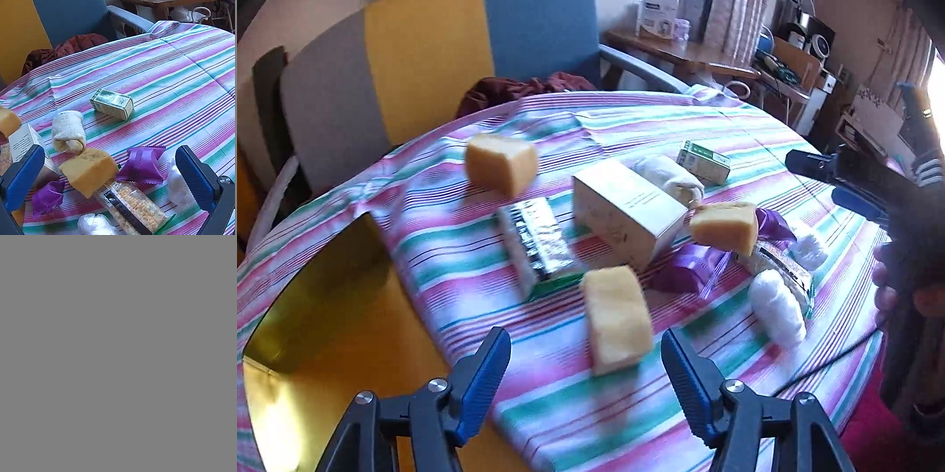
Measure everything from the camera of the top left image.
<question>What's the physical length of the green carton at <112, 103>?</question>
<answer>about 7.7cm</answer>
<question>Jaw opening for the green carton at <112, 103>?</question>
<answer>about 4.1cm</answer>
<question>Please estimate how far the green carton at <112, 103> lies from the rolled cloth at <68, 132>.</question>
<answer>about 8.4cm</answer>
<question>For this photo, is the green carton at <112, 103> or the cracker pack at <131, 207> closer to the camera?</question>
<answer>the cracker pack</answer>
